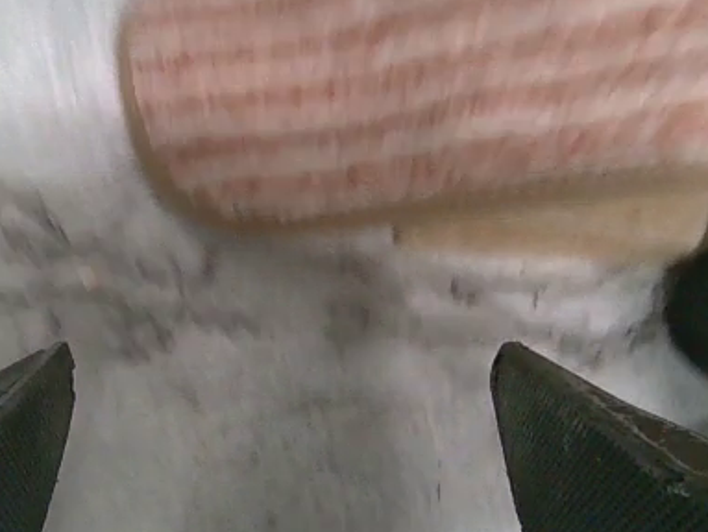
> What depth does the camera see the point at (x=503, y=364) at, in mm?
around 145 mm
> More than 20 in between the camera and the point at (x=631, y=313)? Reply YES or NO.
NO
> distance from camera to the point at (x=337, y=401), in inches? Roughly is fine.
around 8 in
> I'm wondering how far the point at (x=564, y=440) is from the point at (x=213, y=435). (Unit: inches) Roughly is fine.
around 4 in
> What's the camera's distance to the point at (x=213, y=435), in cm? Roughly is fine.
around 18 cm
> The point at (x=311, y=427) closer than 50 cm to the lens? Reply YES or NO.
YES
